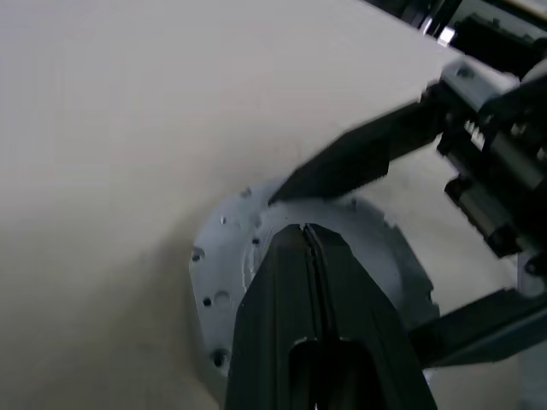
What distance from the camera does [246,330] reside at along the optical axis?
62mm

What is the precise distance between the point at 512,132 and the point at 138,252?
144mm

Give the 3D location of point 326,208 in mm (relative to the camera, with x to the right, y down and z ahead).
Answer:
(23, 1, 143)

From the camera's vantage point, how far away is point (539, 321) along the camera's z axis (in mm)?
97

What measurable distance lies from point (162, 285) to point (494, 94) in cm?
14.2

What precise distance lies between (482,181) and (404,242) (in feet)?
0.128

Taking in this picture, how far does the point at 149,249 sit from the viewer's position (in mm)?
141

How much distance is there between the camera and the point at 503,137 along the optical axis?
0.108 metres

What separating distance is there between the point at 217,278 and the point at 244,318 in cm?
5.6

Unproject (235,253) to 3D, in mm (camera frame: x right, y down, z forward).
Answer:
(-14, 18, 125)

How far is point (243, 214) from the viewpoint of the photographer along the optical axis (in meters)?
0.137

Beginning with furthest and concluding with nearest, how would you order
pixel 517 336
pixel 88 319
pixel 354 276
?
pixel 88 319 → pixel 517 336 → pixel 354 276

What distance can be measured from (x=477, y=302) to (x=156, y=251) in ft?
0.396

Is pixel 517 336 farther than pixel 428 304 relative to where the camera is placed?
No

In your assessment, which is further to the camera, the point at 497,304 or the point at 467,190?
the point at 467,190

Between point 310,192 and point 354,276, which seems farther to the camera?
point 310,192

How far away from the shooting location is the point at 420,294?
0.436 feet

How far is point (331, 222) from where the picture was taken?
0.140 m

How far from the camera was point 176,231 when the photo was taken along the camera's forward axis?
0.494 ft

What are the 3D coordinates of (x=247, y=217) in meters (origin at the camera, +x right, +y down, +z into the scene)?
(-0.010, 0.005, 0.136)

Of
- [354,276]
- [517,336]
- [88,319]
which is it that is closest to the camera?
[354,276]

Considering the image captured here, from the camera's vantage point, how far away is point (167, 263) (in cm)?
14.0
